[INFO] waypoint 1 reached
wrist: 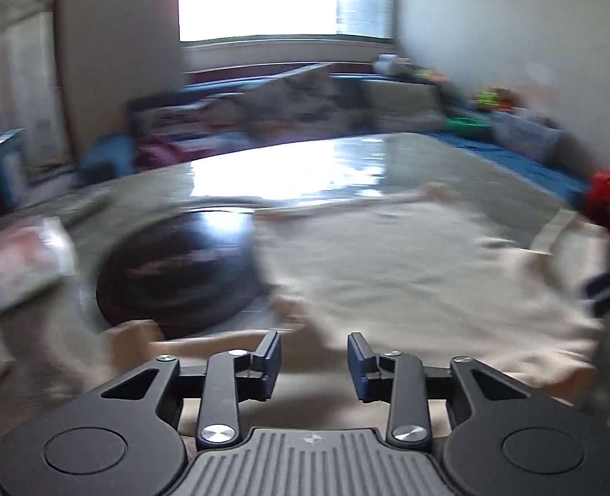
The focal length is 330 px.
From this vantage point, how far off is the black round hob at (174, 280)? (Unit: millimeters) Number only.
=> 313
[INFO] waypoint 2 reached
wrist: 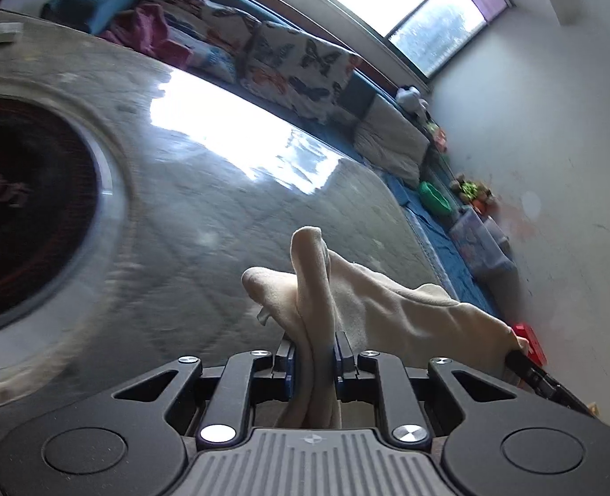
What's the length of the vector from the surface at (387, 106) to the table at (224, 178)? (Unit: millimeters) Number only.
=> 1956
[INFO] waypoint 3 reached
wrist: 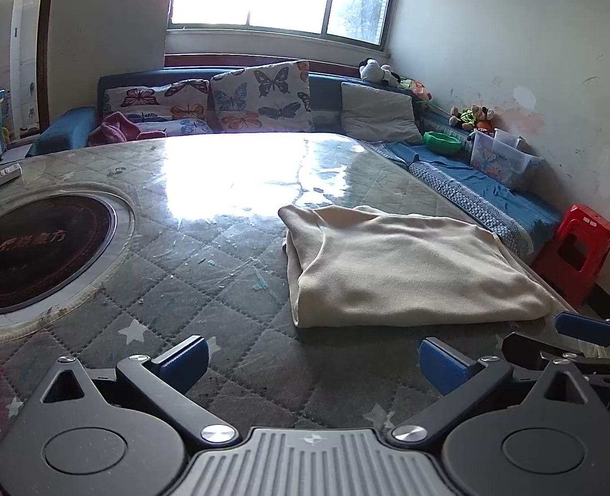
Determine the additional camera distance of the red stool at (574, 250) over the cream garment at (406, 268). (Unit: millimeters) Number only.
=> 1019
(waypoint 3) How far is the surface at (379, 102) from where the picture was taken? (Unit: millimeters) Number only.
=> 2087
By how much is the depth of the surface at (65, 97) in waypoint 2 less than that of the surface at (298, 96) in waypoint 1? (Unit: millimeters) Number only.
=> 1595
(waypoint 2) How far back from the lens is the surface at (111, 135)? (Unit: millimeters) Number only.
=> 254
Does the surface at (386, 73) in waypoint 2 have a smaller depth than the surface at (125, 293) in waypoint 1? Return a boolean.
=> false
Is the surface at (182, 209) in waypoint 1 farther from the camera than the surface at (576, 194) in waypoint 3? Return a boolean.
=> false
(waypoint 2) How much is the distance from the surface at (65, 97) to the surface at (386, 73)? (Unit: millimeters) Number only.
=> 2850
